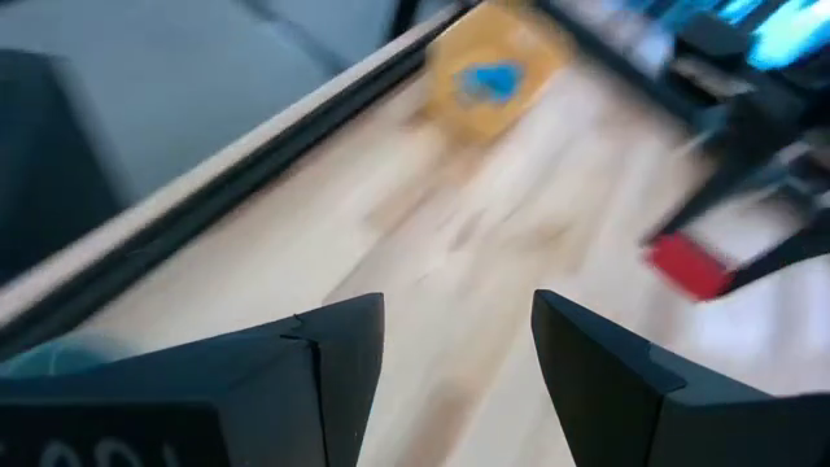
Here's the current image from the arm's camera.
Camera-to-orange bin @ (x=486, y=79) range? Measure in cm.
43.6
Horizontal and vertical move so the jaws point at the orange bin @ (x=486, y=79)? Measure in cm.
5.9 to the right, then 6.1 up
